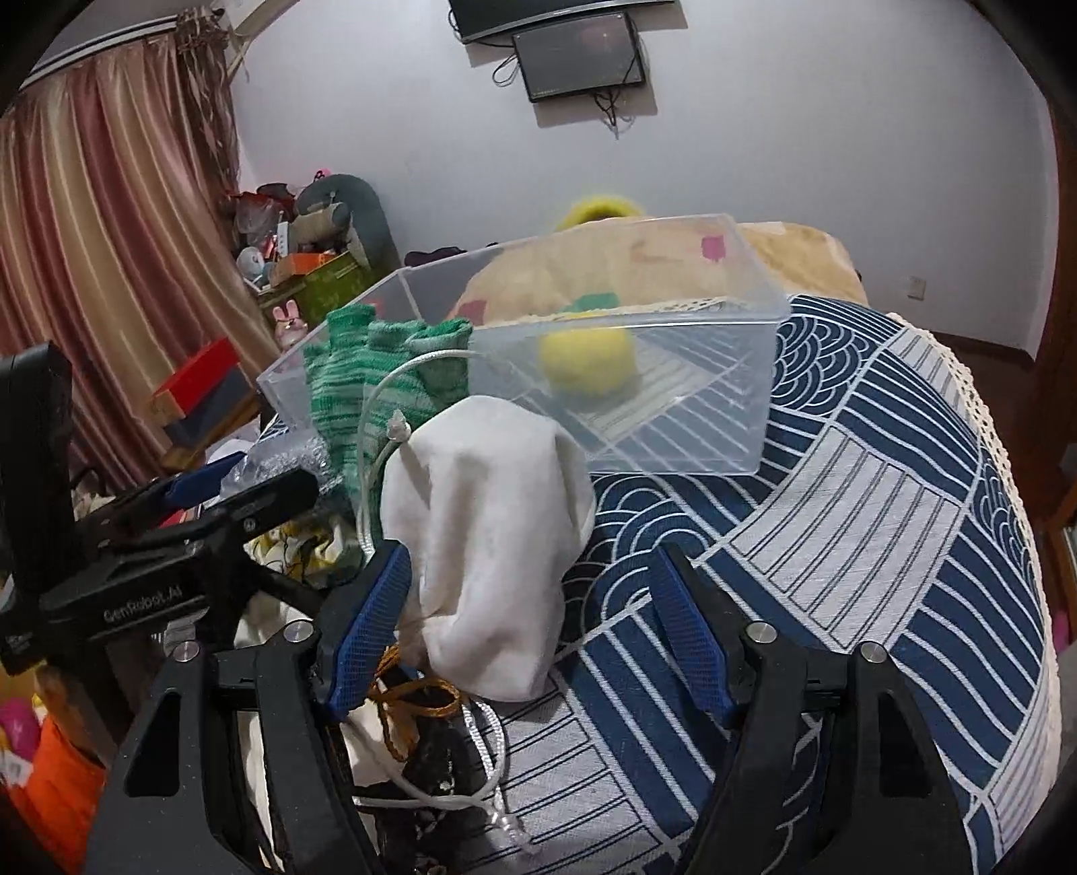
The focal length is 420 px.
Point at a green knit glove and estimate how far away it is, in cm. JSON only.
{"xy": [384, 384], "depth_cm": 12.7}
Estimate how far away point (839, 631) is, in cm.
9.2
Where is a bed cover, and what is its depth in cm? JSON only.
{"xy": [876, 539], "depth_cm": 10.5}
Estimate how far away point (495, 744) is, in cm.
10.2
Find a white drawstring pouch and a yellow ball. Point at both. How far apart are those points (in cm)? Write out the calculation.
White drawstring pouch: at (485, 539), depth ≈ 10.5 cm
Yellow ball: at (587, 357), depth ≈ 13.5 cm
Offset across the image ≈ 6.1 cm
Depth offset = 13.5 - 10.5 = 3.0 cm
Distance = sqrt(offset across the image^2 + depth offset^2) = sqrt(6.1^2 + 3.0^2) = 6.8 cm
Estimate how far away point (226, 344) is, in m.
0.925
